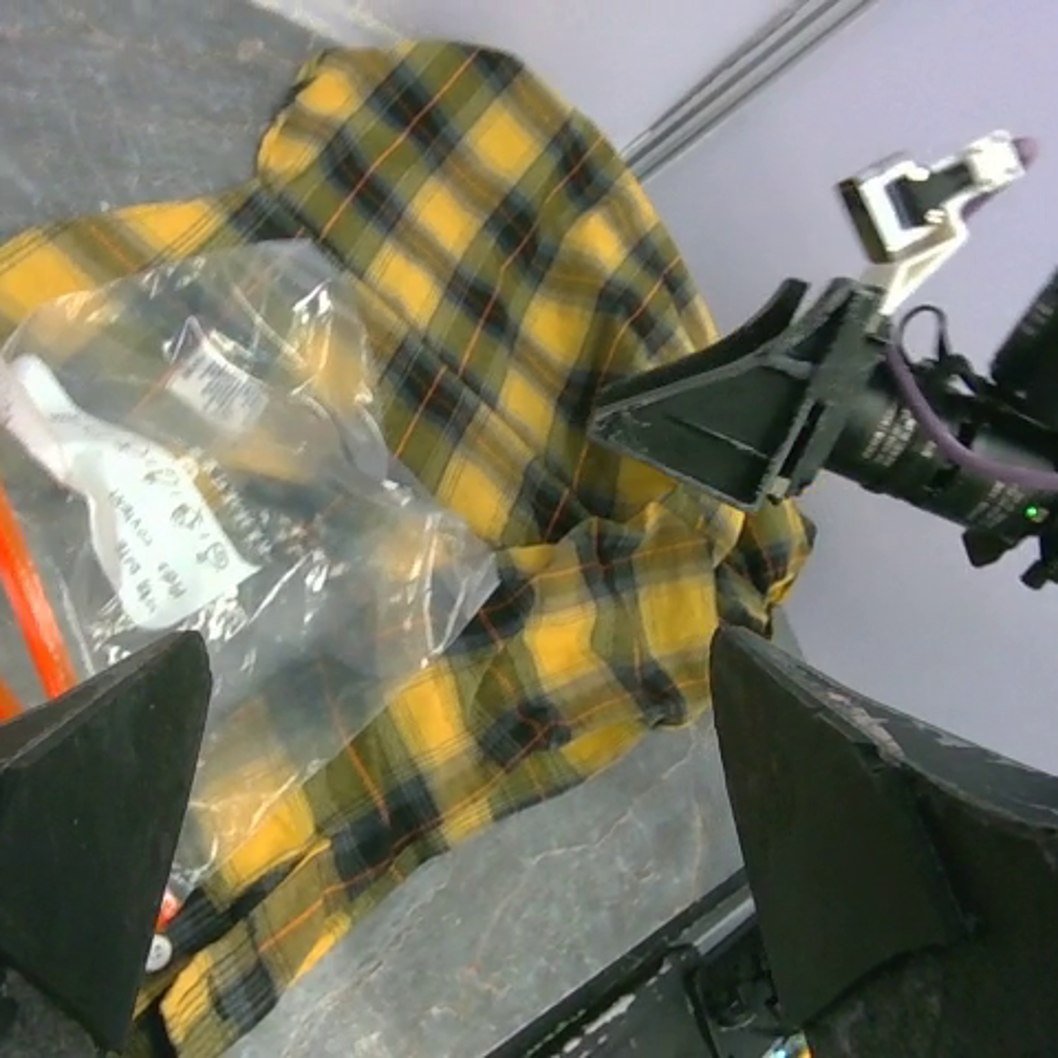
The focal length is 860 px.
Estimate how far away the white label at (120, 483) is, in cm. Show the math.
Actual span: about 12.2 cm
Endpoints: (37, 358), (202, 606)
Apparent span = sqrt((202 - 37)^2 + (606 - 358)^2) = 298 px
Distance from the camera = focal length * actual span / apparent span = 860 * 12.2 / 298 = 35.2 cm
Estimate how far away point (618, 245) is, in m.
0.764
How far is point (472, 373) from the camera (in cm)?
63.1
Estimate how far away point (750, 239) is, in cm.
90.8
